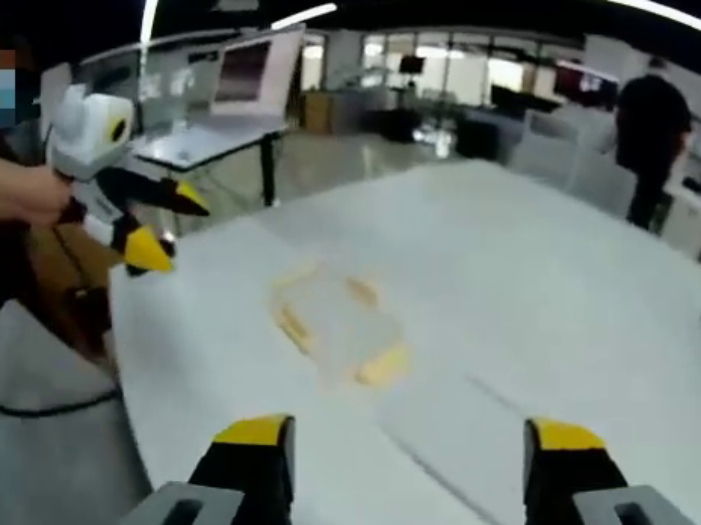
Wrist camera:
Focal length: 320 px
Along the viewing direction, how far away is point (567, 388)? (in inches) roughly 10.7 in
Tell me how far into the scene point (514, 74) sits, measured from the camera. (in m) roughly 4.027 m
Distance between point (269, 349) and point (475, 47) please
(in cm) roughly 573.9 cm
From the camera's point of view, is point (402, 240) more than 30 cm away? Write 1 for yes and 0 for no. 1
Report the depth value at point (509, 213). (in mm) roughly 659 mm
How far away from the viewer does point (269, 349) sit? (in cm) roughly 33.7 cm
